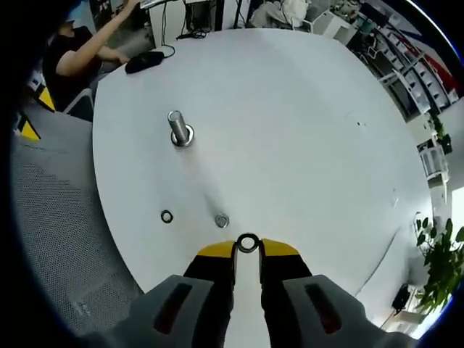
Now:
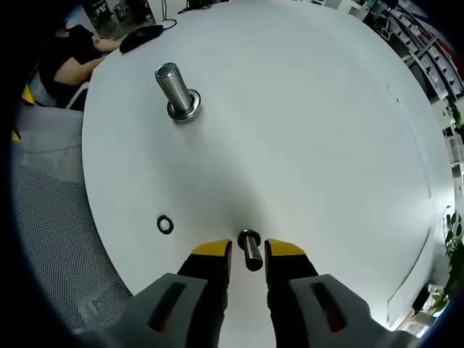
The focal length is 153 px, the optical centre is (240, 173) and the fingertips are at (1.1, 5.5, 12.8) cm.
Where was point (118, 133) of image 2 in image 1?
[127, 149]
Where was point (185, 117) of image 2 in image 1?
[184, 145]
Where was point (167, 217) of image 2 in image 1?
[168, 211]
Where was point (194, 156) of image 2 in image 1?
[189, 172]
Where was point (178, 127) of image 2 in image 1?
[178, 151]
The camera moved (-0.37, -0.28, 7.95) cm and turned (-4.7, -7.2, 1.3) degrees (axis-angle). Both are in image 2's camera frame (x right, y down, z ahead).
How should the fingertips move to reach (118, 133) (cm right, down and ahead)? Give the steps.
In image 1: (127, 149)
Lens distortion: too large to triangulate
Depth ≈ 15.2 cm
Right of the camera ≈ -16.5 cm
Down from the camera ≈ -5.4 cm
Offset = (right, down, depth) - fingertips = (-16.5, -5.4, 15.2) - (1.1, 5.5, 12.8) = (-17.6, -10.9, 2.4) cm
If I closed now, would that point be between the fingertips? no
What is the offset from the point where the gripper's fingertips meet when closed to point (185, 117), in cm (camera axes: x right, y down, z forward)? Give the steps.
In image 1: (184, 145)
Lens distortion: small
Without the rotation = (184, 145) rotated by (4.7, 7.2, -1.3) degrees = (203, 134)
Parallax in x = 203 - 185 = 18 px
Pixels from centre = 203 - 240 = -37 px
Depth = (focal length * move right - pixels from centre * move ahead) / parallax = (153 * (-0.37) - (-37) * 7.95) / 18 = (-56.61 - (-294.15)) / 18 = 237.54 / 18 = 13.2 cm
Right of the camera ≈ -5.2 cm
Down from the camera ≈ -5.3 cm
Offset = (right, down, depth) - fingertips = (-5.2, -5.3, 13.2) - (1.1, 5.5, 12.8) = (-6.3, -10.8, 0.4) cm
If I closed now, would that point be between the fingertips? no
